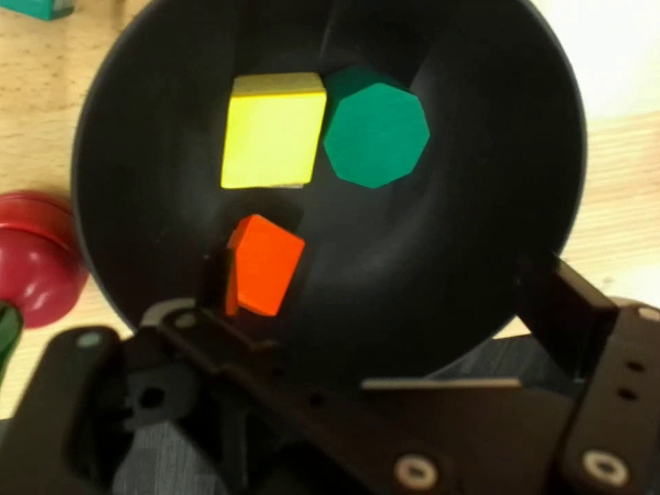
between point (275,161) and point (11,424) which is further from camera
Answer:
point (275,161)
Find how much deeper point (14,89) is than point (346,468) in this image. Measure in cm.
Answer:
roughly 12.8 cm
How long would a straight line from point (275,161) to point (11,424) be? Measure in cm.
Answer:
roughly 12.8 cm
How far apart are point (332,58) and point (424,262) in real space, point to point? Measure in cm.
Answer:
roughly 9.9 cm
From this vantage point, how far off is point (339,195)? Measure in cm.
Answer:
roughly 23.6 cm
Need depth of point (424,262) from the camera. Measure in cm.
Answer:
roughly 23.6 cm
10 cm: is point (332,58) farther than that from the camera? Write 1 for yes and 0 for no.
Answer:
1
